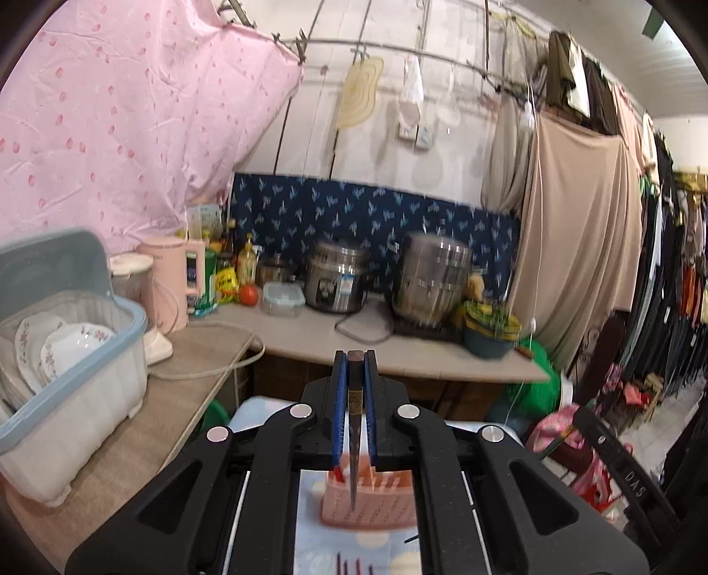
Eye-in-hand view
What's the spatial distance between the spot at pixel x=567, y=282 and the spot at pixel x=188, y=122? I need it in metres. Use a full sentence.
=> As the crow flies, the spot at pixel x=567, y=282 to the spot at pixel x=188, y=122 is 1.859 meters.
Could you figure out which of the spot at pixel x=188, y=122 and the spot at pixel x=483, y=86 is farther away? Use a full sentence.
=> Comparing the spot at pixel x=483, y=86 and the spot at pixel x=188, y=122, the more distant object is the spot at pixel x=483, y=86.
Guess how far the spot at pixel x=567, y=282 is from the lens. I need it in metres. Use a full sentence.
=> The photo places the spot at pixel x=567, y=282 at a depth of 1.133 meters.
does the spot at pixel x=333, y=338 exceed 2 meters in distance from the camera
(Y/N)
=> N
